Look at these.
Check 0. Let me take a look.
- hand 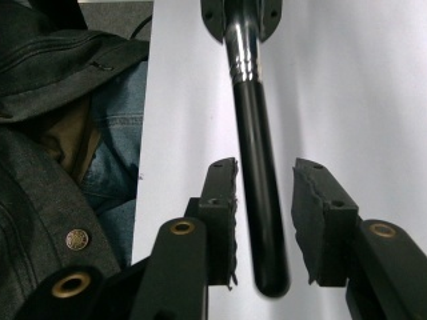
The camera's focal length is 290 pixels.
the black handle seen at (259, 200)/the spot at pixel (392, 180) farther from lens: The spot at pixel (392, 180).
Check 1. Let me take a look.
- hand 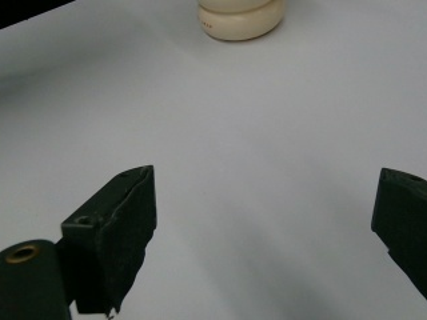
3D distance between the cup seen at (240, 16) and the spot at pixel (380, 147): 19.4 centimetres.
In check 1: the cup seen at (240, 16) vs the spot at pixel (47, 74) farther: The spot at pixel (47, 74).
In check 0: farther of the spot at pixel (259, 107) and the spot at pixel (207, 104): The spot at pixel (207, 104).
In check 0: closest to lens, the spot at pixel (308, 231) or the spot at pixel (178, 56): The spot at pixel (308, 231).
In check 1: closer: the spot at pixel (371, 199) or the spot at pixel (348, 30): The spot at pixel (371, 199).
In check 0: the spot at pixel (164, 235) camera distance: 6.8 centimetres.
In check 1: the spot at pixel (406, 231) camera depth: 7.8 centimetres.
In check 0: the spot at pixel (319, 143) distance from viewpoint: 17.8 centimetres.
